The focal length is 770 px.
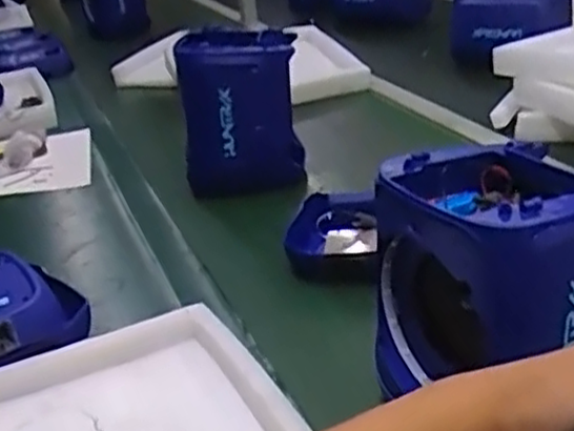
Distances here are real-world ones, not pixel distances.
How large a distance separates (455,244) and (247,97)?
61.8 cm

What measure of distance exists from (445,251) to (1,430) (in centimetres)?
42.3

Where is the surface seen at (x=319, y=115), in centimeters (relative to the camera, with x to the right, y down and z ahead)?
(6.4, -20.2, 155.7)

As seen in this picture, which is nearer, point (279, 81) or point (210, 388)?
point (210, 388)

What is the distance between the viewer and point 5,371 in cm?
70.8

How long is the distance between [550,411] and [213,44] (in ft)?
2.853

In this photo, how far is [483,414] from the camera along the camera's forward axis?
1.169 ft

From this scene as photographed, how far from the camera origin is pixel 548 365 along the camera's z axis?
1.175 ft

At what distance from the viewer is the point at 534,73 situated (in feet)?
4.404

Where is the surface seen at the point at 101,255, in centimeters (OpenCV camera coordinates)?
(-24.5, 5.3, 101.7)

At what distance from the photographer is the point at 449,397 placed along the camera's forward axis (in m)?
0.362

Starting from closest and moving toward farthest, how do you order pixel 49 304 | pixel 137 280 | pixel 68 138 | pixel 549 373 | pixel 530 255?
pixel 549 373, pixel 530 255, pixel 49 304, pixel 137 280, pixel 68 138

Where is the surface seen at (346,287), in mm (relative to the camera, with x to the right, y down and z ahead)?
(72, 87, 933)

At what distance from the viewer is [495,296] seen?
55.0 centimetres

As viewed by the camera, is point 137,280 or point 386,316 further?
point 137,280

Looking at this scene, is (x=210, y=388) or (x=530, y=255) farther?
(x=210, y=388)

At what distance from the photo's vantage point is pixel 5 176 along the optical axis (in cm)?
128.5

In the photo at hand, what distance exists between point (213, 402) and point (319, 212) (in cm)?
35.4

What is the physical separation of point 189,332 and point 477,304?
0.306m

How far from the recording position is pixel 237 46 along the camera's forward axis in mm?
1143

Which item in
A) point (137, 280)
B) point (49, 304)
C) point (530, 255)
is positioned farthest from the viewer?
point (137, 280)

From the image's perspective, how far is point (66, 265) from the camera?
965 mm

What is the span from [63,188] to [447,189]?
29.84 inches
